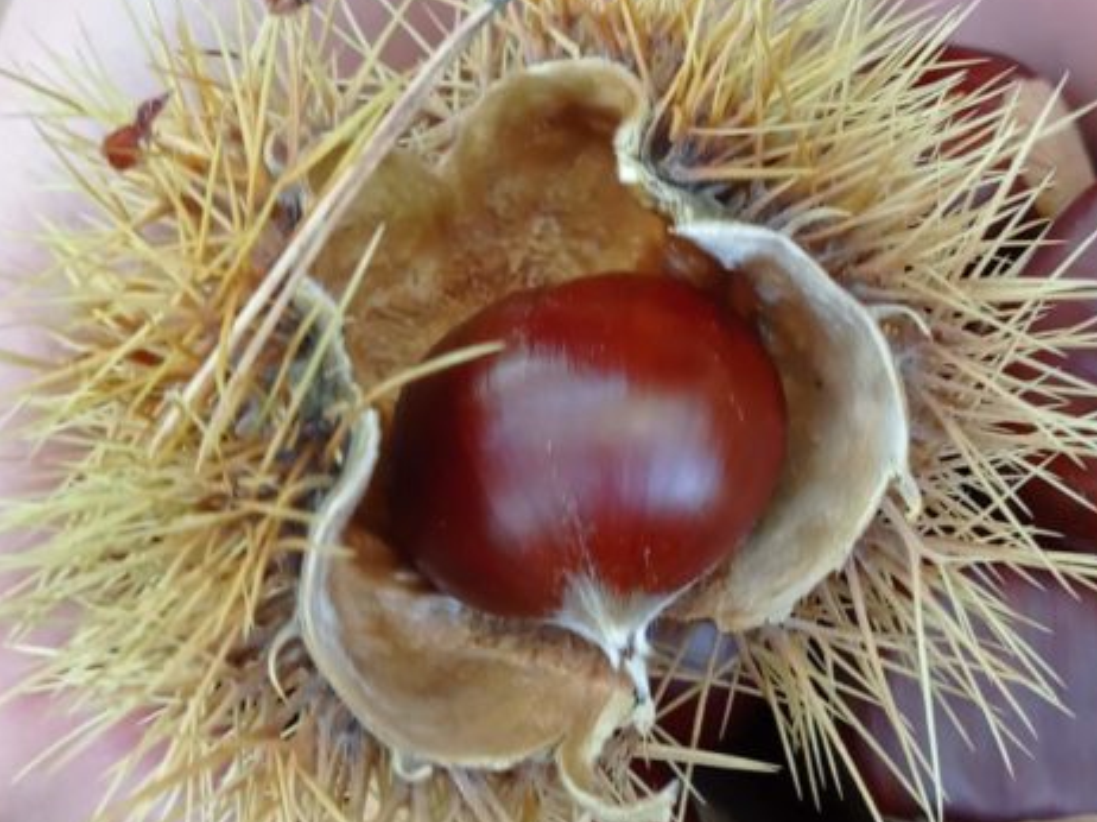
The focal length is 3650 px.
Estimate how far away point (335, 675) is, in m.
0.28
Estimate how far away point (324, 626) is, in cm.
27.6
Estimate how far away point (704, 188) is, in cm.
29.3
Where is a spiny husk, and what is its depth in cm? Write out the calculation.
Location: (293, 364)
Edge pixels: (55, 704), (948, 27)
Apparent size = sqrt((948 - 55)^2 + (704 - 27)^2) = 1121 px
True size ≈ 8.9 cm
Depth = focal length * true size / apparent size = 3650 * 8.9 / 1121 = 29.0 cm
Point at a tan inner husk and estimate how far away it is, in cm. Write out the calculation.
Location: (535, 234)
Edge pixels: (476, 770), (632, 77)
Apparent size = sqrt((632 - 476)^2 + (770 - 77)^2) = 710 px
True size ≈ 5.7 cm
Depth = focal length * true size / apparent size = 3650 * 5.7 / 710 = 29.3 cm
